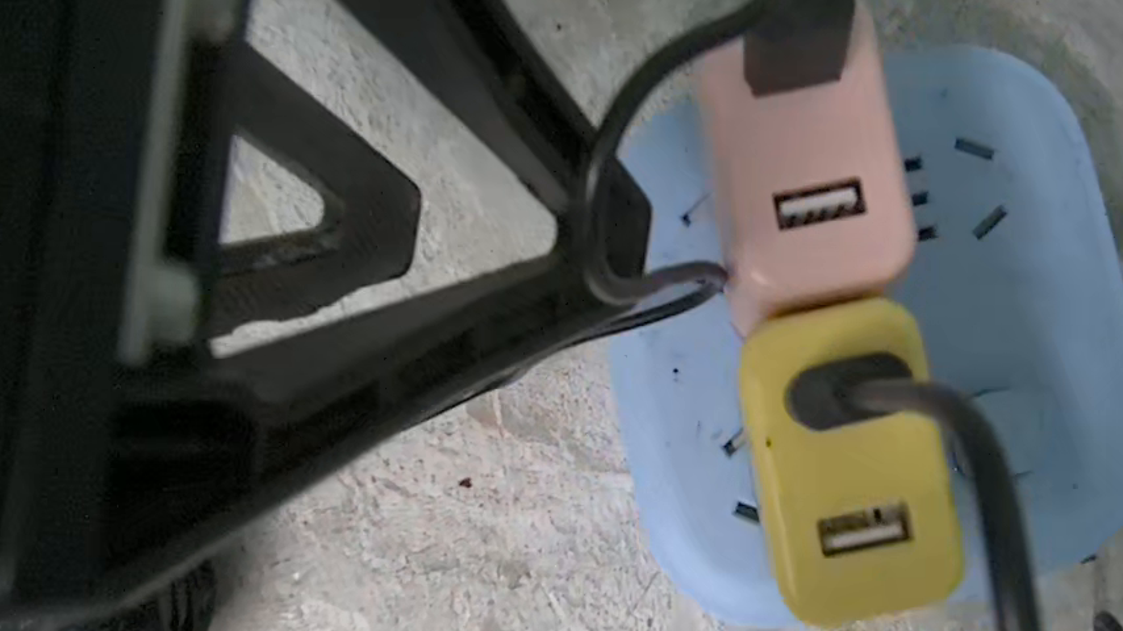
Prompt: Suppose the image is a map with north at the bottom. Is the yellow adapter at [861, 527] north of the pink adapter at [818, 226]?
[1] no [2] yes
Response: 2

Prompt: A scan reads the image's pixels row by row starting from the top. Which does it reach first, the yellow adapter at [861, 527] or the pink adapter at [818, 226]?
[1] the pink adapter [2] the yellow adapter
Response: 1

